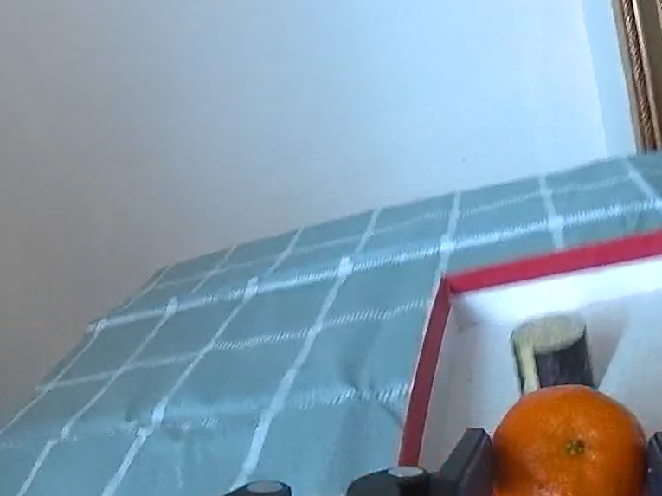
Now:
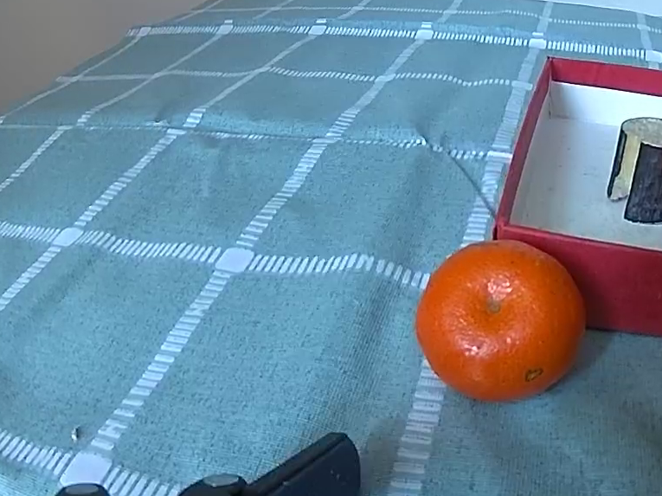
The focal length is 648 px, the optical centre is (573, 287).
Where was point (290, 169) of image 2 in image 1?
[245, 448]
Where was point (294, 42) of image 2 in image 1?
[233, 310]
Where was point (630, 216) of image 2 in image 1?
hidden
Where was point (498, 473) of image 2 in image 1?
out of view
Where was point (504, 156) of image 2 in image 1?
hidden
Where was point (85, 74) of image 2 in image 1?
[58, 380]
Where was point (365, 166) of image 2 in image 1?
[308, 429]
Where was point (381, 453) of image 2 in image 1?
out of view
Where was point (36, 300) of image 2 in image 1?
out of view
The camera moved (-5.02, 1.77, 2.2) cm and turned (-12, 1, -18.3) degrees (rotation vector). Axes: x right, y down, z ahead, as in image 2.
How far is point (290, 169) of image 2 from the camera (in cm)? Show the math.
In image 1: (245, 448)
Lens distortion: too large to triangulate
Estimated depth ≈ 27.3 cm
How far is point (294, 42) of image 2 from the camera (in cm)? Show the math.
In image 1: (233, 310)
Lens distortion: too large to triangulate
Estimated depth ≈ 43.4 cm
